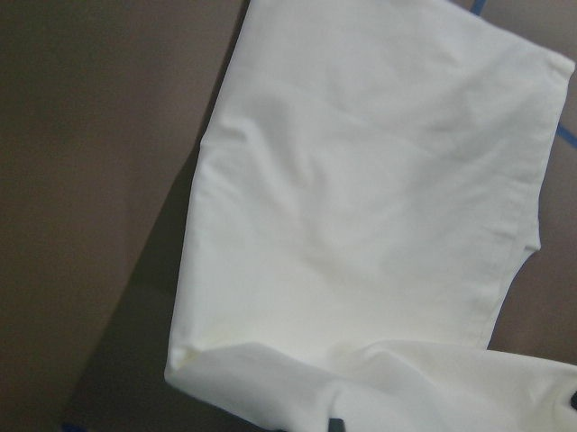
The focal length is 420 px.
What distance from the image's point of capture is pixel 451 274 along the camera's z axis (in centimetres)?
38.6

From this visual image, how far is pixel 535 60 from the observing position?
1.249 ft

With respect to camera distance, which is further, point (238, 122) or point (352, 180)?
point (352, 180)

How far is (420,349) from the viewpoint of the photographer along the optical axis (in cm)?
33.0

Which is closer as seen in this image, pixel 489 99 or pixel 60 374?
pixel 60 374

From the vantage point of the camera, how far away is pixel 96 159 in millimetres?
288

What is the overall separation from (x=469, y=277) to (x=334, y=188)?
0.537 ft

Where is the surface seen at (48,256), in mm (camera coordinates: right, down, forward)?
(-164, 26, 285)

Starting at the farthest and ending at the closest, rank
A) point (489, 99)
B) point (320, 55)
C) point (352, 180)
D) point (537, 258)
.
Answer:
point (537, 258) → point (489, 99) → point (352, 180) → point (320, 55)

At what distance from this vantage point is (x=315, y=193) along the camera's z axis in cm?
33.3

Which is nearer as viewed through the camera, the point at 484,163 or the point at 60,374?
the point at 60,374

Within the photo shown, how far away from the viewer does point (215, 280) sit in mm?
308

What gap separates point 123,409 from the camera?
31.1cm

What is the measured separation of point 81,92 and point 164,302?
0.518 ft

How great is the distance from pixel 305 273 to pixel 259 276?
38 mm

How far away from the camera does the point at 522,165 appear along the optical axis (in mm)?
388

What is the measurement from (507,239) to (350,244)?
0.166 meters

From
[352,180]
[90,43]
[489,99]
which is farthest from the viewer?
[489,99]

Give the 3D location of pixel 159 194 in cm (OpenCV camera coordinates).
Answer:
(-9.4, -1.7, 30.3)

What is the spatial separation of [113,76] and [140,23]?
0.133 feet

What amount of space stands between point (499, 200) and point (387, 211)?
116 millimetres

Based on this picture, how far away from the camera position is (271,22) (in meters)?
0.310

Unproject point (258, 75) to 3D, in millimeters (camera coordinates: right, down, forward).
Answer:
(-23, -107, 311)
